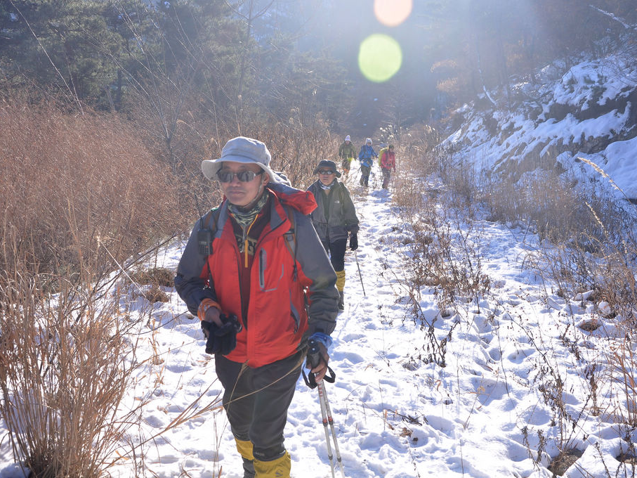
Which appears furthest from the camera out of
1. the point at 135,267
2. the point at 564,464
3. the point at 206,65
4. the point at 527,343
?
the point at 206,65

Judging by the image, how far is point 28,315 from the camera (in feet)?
6.49

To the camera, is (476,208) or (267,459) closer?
(267,459)

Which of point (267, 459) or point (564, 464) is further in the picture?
point (564, 464)

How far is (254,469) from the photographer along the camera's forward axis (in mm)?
2133

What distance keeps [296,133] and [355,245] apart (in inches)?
231

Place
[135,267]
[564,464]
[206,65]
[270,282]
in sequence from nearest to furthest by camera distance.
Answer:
[270,282]
[564,464]
[135,267]
[206,65]

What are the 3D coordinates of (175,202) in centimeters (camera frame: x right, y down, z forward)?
(-248, -63, 718)

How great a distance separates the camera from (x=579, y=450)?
2.69 m

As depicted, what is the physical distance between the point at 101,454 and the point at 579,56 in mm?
21877

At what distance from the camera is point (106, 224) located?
130 inches

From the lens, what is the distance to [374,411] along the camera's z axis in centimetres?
329

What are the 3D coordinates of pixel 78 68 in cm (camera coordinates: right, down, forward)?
(-935, -665, 1621)

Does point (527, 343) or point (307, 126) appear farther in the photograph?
point (307, 126)

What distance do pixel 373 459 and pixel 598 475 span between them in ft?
4.60

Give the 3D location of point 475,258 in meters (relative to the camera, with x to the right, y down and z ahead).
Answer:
(2.71, 0.33, 6.89)

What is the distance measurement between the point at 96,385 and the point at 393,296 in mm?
4295

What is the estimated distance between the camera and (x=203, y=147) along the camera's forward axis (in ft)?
27.4

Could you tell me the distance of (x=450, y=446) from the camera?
2.86 m

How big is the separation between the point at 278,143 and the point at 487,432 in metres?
6.85

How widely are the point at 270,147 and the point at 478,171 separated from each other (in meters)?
11.3

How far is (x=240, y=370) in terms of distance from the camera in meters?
2.06

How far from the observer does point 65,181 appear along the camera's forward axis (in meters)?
5.31
